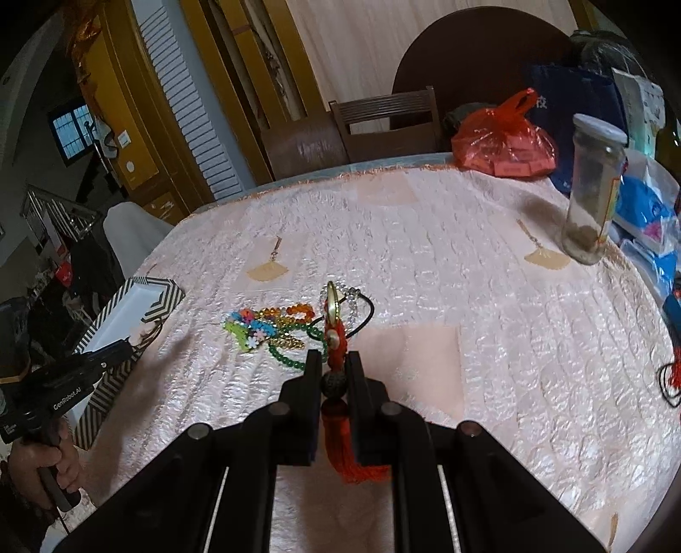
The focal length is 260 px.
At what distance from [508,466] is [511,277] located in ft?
0.841

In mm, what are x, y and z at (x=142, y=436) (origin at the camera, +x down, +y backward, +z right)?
(175, -216, -224)

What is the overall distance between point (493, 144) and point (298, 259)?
0.423m

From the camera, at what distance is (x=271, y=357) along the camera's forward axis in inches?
10.23

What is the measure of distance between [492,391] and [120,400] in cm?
45.1

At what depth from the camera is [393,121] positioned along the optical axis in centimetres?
94.8

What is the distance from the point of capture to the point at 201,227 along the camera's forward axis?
62.3 cm

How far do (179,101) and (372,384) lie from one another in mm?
1410

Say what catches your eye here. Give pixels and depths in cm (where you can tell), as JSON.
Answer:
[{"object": "red tassel ornament", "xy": [334, 340], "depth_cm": 10.7}, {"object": "red plastic bag", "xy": [502, 145], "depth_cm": 34.1}, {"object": "glass jar", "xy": [594, 192]}]

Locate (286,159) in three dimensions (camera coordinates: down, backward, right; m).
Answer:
(-0.567, -1.016, -0.183)

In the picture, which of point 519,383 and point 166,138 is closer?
point 519,383

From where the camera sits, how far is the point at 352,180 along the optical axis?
0.523 metres

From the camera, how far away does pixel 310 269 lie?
0.346 meters

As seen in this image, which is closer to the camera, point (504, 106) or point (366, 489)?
point (366, 489)

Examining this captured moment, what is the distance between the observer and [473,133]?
391 mm

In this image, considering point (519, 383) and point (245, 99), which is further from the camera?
point (245, 99)

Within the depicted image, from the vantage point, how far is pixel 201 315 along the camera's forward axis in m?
0.342

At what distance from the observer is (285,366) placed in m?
0.247
